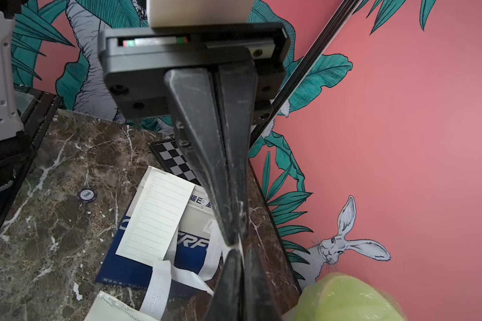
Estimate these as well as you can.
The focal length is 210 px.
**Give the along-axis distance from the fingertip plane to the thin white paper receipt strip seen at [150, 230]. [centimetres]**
17.3cm

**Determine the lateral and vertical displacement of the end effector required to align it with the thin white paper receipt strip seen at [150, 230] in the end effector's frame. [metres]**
left: 0.141m; down: 0.182m

